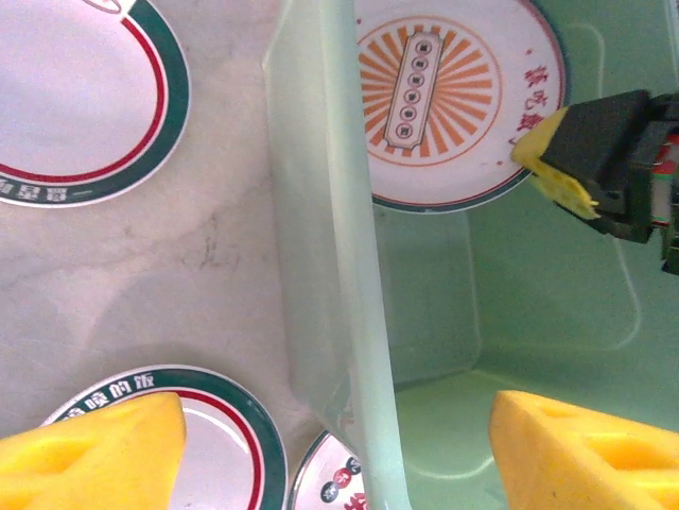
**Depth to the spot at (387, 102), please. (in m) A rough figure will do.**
0.29 metres

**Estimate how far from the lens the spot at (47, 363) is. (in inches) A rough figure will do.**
11 inches

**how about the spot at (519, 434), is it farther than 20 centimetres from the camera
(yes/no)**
No

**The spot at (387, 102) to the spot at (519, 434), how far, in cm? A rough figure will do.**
25 centimetres

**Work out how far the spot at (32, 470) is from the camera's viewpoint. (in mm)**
67 millimetres

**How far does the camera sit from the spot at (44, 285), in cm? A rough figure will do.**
28 centimetres

